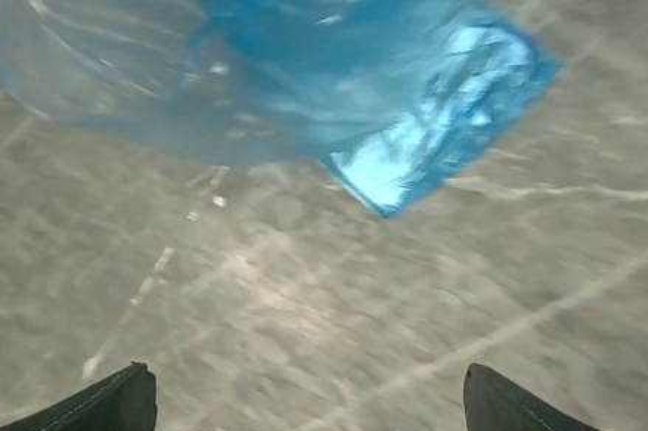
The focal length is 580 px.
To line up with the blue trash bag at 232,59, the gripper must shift left.
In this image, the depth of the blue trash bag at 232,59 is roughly 13.0 inches.
